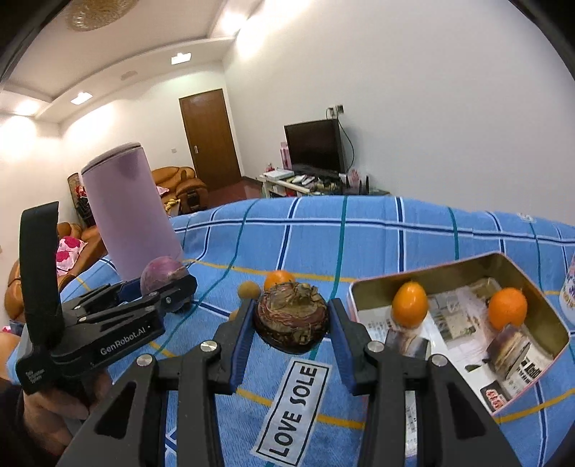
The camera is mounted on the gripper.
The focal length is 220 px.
Q1. If a detector's box slid from the dark round fruit at x=290, y=317 onto the tall lilac flask by mistake, did it slide right or left?
A1. Left

Q2. If a sheet slid horizontally across the camera's lens and covered the dark round fruit at x=290, y=317 before the tall lilac flask, which side did it come in from, right or left?
A2. Right

Q3. If the camera faces along -z, as in OpenGL, which would have the larger z coordinate, the dark television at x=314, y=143 or the tall lilac flask?
A3. The tall lilac flask

Q4. Reading the picture upward from its lower edge, which comes last, the dark round fruit at x=290, y=317 or the tall lilac flask?
A4. The tall lilac flask

